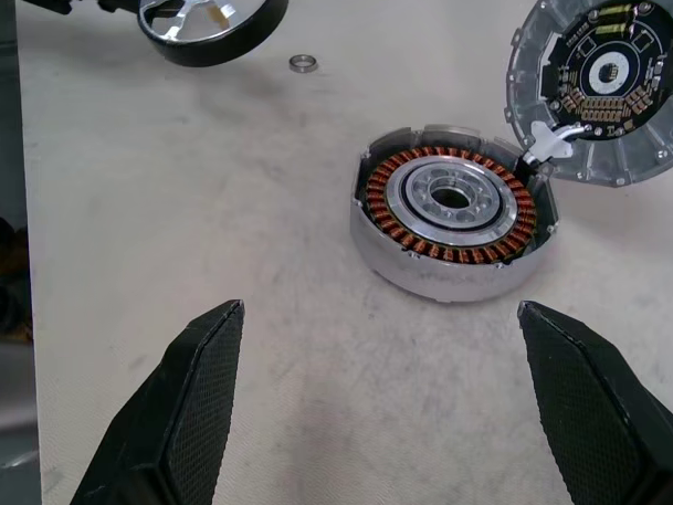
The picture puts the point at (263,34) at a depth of 22.7 cm.
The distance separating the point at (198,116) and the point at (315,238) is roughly 13.1 cm.
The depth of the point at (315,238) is 21.0 cm.
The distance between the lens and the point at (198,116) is 27.8 cm.
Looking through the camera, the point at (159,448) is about 6.2 cm away.
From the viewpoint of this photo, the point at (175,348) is 8.0 cm away.
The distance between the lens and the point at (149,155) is 25.0 cm.
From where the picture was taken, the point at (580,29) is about 17.3 cm away.
